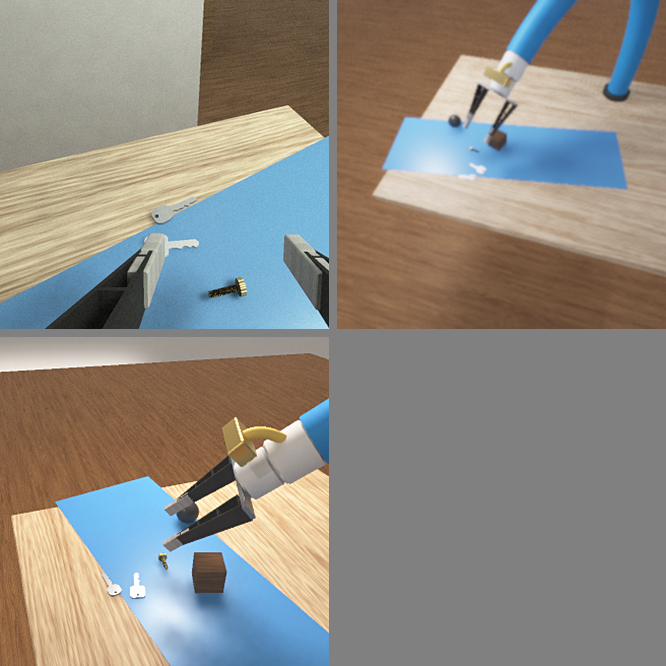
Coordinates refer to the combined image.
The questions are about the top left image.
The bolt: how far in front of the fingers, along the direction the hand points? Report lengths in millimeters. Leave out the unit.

50

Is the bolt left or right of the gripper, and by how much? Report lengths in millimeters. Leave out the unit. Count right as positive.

9

